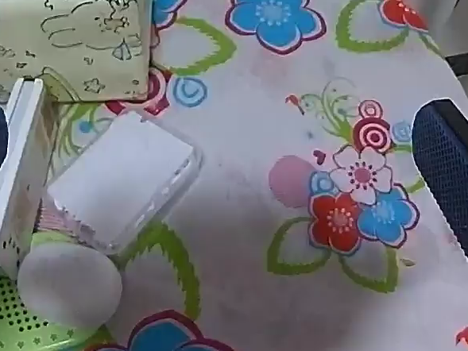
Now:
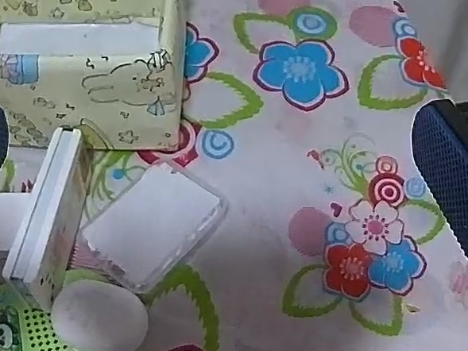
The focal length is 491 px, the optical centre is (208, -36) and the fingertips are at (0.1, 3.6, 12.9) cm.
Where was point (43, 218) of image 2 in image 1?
[4, 177]
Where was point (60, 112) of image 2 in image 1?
[21, 61]
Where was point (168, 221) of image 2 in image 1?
[140, 176]
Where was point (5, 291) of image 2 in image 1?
out of view
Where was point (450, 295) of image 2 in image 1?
[447, 247]
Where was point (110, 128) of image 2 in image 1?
[75, 76]
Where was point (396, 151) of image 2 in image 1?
[378, 94]
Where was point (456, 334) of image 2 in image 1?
[456, 287]
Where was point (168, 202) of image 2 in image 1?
[139, 155]
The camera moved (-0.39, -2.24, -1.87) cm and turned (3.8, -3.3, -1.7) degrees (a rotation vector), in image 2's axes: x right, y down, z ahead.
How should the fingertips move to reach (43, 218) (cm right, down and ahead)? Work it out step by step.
Match in image 1: (4, 177)
Lens distortion: too large to triangulate
Estimated depth: about 24.4 cm
Right of the camera: about -9.5 cm
Down from the camera: about 14.7 cm
Offset = (right, down, depth) - fingertips = (-9.5, 14.7, 24.4) - (0.1, 3.6, 12.9) = (-9.6, 11.1, 11.5) cm
Between the fingers? no
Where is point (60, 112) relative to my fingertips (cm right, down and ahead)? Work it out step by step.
Match in image 1: (21, 61)
Lens distortion: too large to triangulate
Estimated depth: about 30.9 cm
Right of the camera: about -10.0 cm
Down from the camera: about 10.0 cm
Offset = (right, down, depth) - fingertips = (-10.0, 10.0, 30.9) - (0.1, 3.6, 12.9) = (-10.1, 6.4, 18.0) cm
Between the fingers? no
